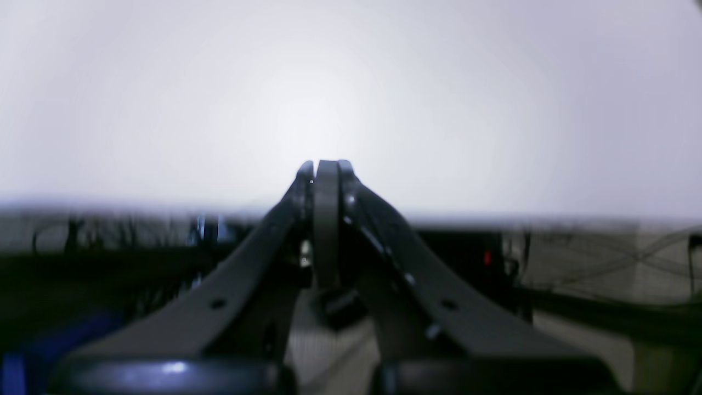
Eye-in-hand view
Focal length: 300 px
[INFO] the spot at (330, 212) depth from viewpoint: 90 mm
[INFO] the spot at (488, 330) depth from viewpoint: 52 mm
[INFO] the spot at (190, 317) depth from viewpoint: 54 mm
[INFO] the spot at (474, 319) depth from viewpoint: 54 mm
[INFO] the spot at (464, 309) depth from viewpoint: 57 mm
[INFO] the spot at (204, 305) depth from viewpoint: 57 mm
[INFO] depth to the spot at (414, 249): 74 mm
